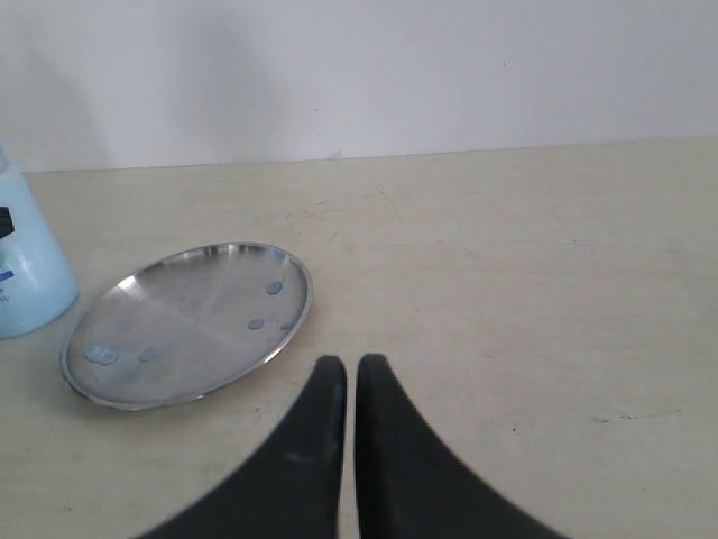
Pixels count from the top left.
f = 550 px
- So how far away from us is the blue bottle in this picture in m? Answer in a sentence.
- The scene depth at the blue bottle is 0.474 m.
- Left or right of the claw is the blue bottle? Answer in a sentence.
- For alignment with the blue bottle, the direction of travel is left.
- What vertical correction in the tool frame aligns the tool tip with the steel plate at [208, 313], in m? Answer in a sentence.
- The TCP, moving up or down in the end effector's frame to center on the steel plate at [208, 313], needs to go 0.147 m down.
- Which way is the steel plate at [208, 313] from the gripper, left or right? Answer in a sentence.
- To bring the tool in line with the steel plate, nudge it left.
